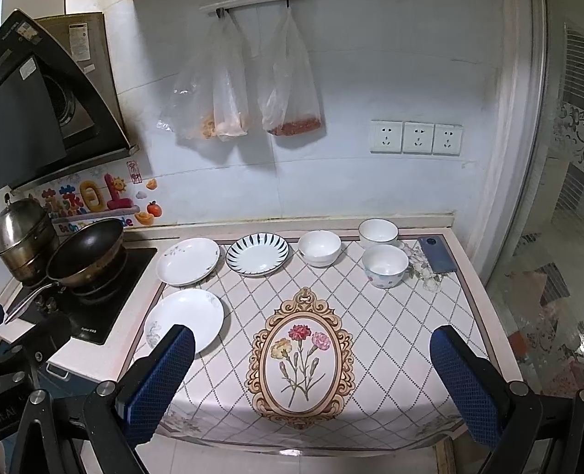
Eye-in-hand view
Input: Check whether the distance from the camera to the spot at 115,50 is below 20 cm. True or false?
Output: False
